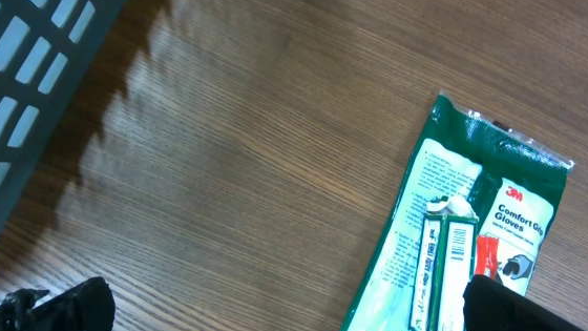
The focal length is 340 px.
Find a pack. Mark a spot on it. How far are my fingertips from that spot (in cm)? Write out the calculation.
Where the fingertips would meet: pixel (288, 296), depth: about 9.5 cm
Pack: pixel (477, 163), depth: about 27.5 cm
Forward = object depth - fingertip depth = 27.5 - 9.5 = 18.0 cm
Right of the fingertips: about 15.1 cm
Down from the fingertips: about -4.4 cm
Total distance = sqrt(forward^2 + right^2 + down^2) = sqrt(18.0^2 + 15.1^2 + (-4.4)^2) = 23.9 cm
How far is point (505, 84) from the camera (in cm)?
29.6
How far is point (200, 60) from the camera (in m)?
0.271
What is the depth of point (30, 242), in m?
0.248
